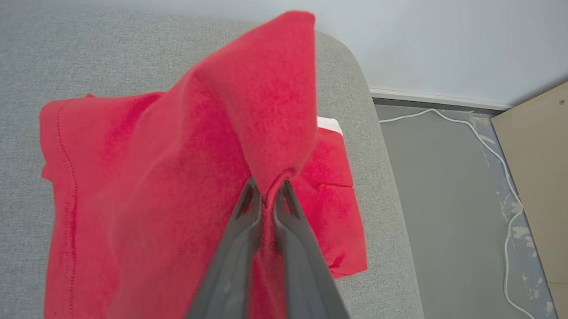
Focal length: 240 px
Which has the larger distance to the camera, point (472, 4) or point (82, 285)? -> Point (472, 4)
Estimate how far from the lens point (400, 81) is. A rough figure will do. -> Approximately 644 millimetres
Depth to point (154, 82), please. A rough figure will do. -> Approximately 237 millimetres
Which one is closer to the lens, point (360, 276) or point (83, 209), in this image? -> Point (83, 209)
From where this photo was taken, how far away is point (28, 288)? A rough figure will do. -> Approximately 158 millimetres
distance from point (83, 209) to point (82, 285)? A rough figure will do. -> Approximately 49 millimetres
